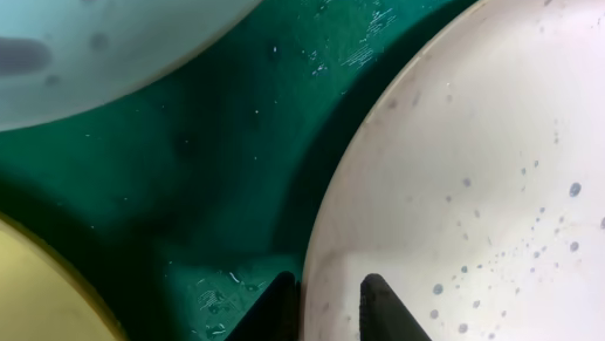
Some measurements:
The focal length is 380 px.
From the lens, pixel (495,186) is about 11.1 cm away.
Along the camera's viewing axis, pixel (588,207) is 11.6 cm out.
Ranking pixel (125,47) and pixel (577,223) by depth, the farther comes out as pixel (577,223).
From where the picture was taken, pixel (348,130) is about 10.6 cm away.
From the look of it, pixel (210,302) is 11.2 cm from the camera.
The distance from the camera to pixel (265,131) is 10.3 cm.
